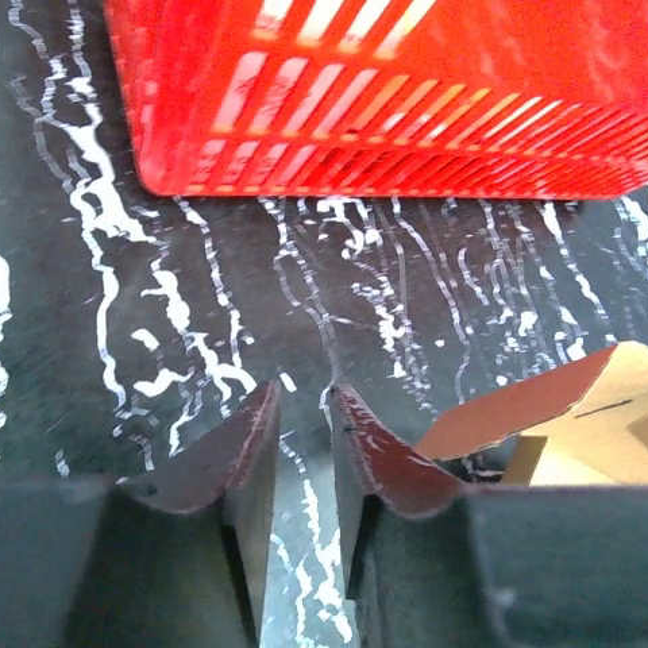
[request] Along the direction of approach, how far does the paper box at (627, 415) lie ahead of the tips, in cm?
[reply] approx. 3.4 cm
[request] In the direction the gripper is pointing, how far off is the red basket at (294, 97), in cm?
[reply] approx. 10.3 cm
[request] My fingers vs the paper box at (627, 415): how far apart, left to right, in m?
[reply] 0.136 m to the right
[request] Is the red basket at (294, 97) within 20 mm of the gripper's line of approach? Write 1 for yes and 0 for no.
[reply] 0
